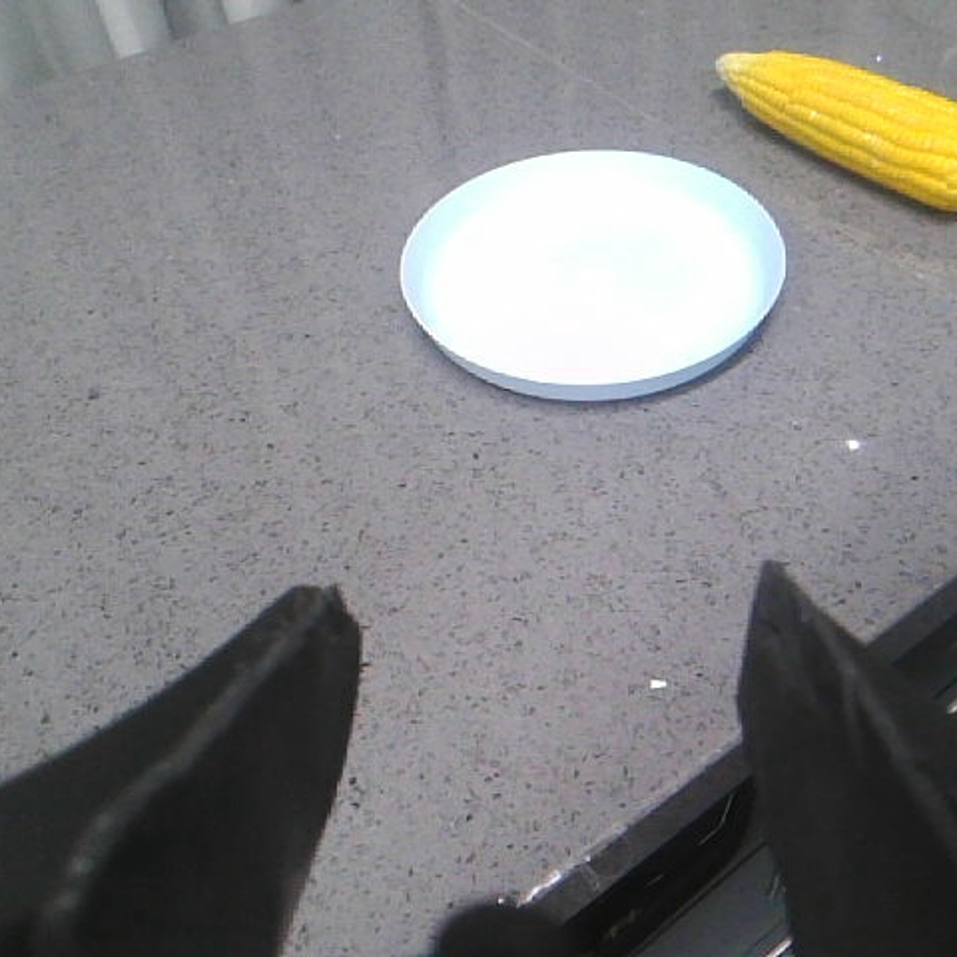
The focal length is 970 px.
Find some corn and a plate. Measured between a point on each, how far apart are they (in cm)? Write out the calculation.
Corn: pixel (922, 144), depth ≈ 48.7 cm
Plate: pixel (595, 274), depth ≈ 48.4 cm
Difference across the image ≈ 17.4 cm
Depth difference = 48.7 - 48.4 = 0.3 cm
Distance = √(difference across the image² + depth difference²) = √(17.4² + 0.3²) = 17.4 cm
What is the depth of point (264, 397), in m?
0.440
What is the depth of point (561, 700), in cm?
33.0
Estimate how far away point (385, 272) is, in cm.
50.0
